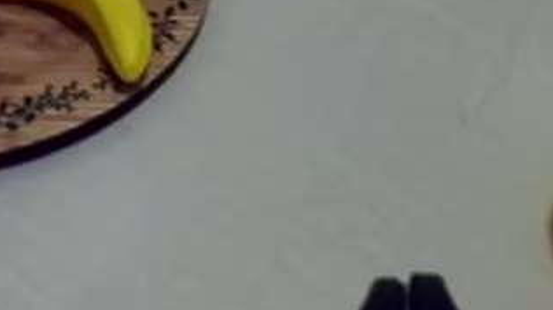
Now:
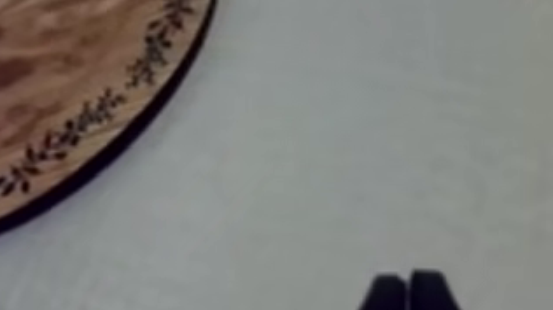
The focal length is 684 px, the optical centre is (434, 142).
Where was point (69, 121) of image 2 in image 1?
[28, 97]
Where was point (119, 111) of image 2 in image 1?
[80, 106]
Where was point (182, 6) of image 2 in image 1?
[165, 30]
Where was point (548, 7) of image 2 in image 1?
[493, 147]
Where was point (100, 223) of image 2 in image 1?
[29, 204]
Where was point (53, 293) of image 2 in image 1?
out of view
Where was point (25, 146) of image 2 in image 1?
out of view
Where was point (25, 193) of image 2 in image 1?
out of view
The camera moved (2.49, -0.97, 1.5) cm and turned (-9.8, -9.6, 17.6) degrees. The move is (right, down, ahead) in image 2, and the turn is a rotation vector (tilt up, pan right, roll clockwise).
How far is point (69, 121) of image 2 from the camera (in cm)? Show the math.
In image 1: (28, 97)
Lens distortion: too large to triangulate
Estimated depth ≈ 29.2 cm
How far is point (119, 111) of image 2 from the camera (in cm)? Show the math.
In image 1: (80, 106)
Lens distortion: too large to triangulate
Estimated depth ≈ 29.4 cm
